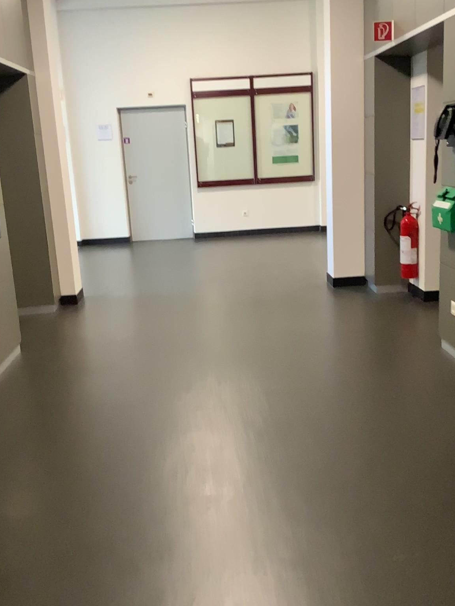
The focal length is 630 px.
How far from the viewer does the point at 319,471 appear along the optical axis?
2.77m

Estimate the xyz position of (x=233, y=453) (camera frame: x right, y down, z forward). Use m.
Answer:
(0.03, 0.70, 2.96)

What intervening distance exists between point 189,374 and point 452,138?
2.14 metres

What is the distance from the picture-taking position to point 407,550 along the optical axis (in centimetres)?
223

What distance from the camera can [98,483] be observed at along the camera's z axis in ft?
9.08

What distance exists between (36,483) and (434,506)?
1680mm

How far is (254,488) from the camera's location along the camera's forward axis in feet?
8.73

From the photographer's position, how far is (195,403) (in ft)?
11.6

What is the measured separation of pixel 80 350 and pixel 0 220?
108 centimetres

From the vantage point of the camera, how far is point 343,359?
4.15 meters

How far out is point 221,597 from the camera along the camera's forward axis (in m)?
2.06

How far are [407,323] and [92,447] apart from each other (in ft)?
9.08

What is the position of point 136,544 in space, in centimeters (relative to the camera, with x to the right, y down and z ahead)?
(-33, 89, 234)

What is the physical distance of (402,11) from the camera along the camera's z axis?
4.31 m

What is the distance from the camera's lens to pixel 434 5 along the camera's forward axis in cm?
373

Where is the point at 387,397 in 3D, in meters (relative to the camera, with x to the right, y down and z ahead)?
(0.89, 0.53, 3.50)

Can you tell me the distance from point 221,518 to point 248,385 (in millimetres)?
1350
